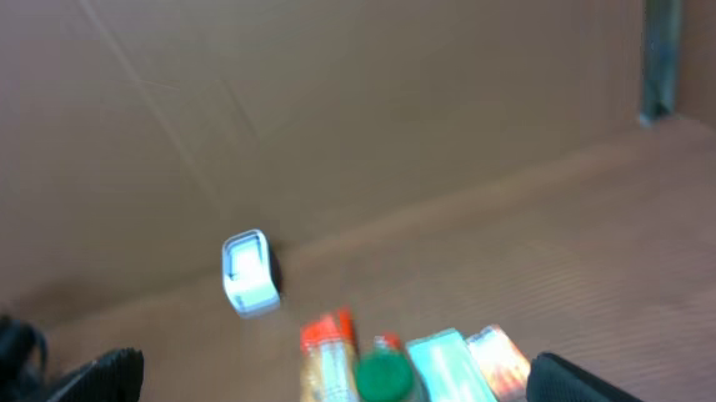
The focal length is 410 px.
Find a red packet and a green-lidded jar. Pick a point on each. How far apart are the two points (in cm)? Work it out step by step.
Red packet: pixel (505, 367), depth ≈ 45.4 cm
Green-lidded jar: pixel (387, 381), depth ≈ 43.3 cm
Offset in the image plane ≈ 13.5 cm
Depth offset = 45.4 - 43.3 = 2.1 cm
Straight-line distance = √(offset in the image plane² + depth offset²) = √(13.5² + 2.1²) = 13.7 cm
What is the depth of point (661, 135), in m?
0.691
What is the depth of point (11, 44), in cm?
63.9
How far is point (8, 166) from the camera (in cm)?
75.8
